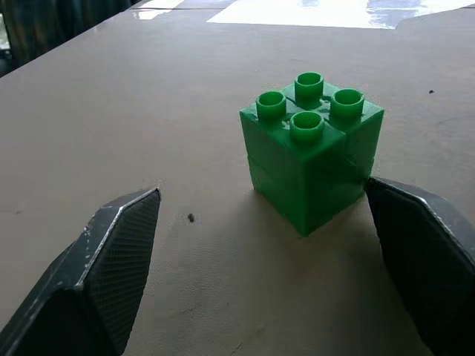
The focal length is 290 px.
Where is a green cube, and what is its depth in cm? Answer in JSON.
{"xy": [312, 131], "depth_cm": 8.4}
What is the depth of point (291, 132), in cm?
8.7
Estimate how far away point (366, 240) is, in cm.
10.1
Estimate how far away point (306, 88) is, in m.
0.09
